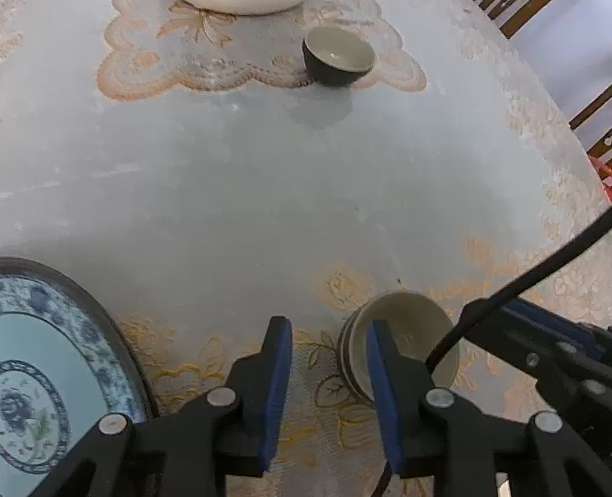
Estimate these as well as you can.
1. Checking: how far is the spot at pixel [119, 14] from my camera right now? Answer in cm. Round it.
25 cm
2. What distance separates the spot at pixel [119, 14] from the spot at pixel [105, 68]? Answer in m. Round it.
0.08 m
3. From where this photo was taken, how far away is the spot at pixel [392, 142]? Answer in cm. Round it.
26 cm
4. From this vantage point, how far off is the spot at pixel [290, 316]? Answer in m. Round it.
0.19 m
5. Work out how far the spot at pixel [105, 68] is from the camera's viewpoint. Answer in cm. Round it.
22 cm
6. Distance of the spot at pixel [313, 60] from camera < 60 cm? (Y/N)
Y
